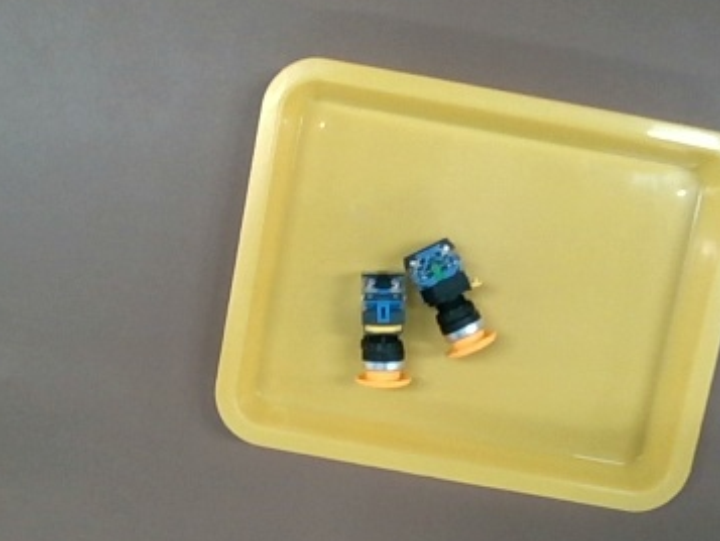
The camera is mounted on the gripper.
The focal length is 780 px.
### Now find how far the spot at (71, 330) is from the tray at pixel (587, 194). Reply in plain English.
About 38.0 cm apart.

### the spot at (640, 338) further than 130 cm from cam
no

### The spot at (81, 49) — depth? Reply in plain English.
54.5 cm from the camera.

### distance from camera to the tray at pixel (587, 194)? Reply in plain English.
The camera is 55.0 cm from the tray at pixel (587, 194).

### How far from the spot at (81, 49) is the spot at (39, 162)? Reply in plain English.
~8.4 cm

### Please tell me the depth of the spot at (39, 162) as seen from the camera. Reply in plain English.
55.0 cm from the camera.

